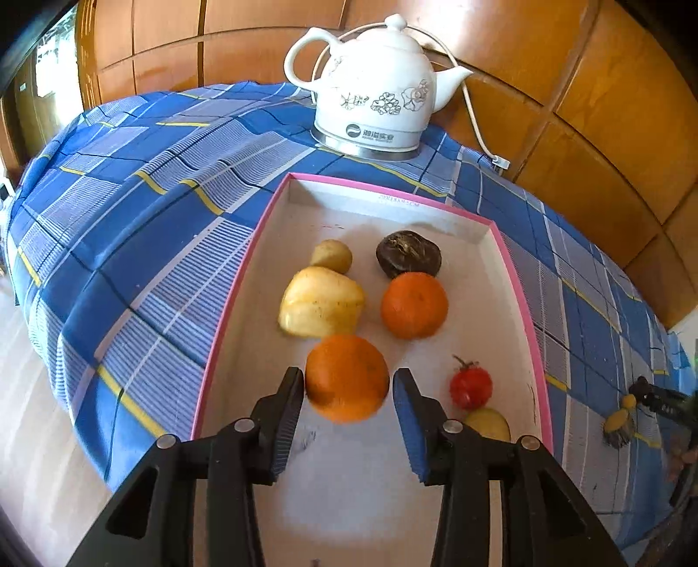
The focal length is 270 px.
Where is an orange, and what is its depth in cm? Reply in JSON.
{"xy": [346, 377], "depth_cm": 9.9}
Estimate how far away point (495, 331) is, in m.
0.178
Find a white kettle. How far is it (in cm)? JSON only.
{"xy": [374, 96], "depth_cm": 22.3}
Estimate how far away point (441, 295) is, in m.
0.144
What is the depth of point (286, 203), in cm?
19.7
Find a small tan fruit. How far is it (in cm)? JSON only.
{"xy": [332, 255], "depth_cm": 16.0}
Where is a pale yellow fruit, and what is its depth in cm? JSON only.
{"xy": [320, 302], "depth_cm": 13.6}
